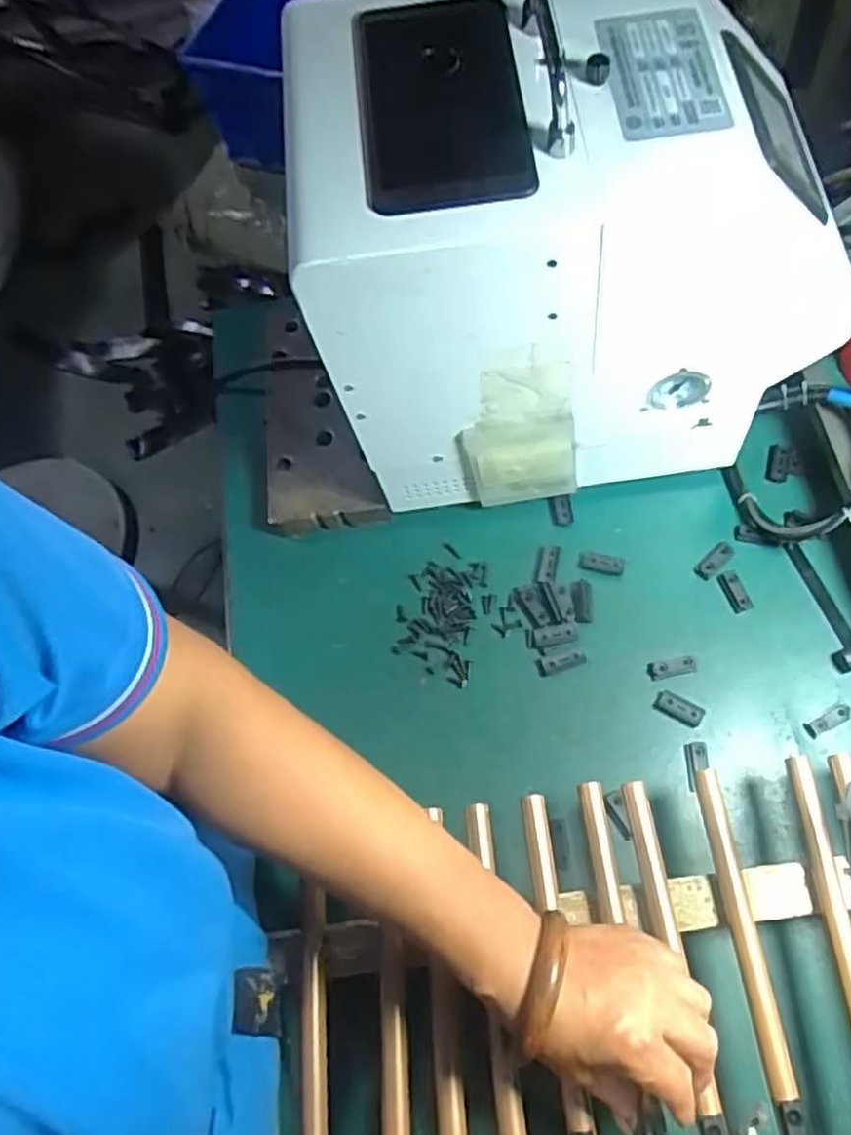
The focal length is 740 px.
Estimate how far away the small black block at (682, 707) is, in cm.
57.4
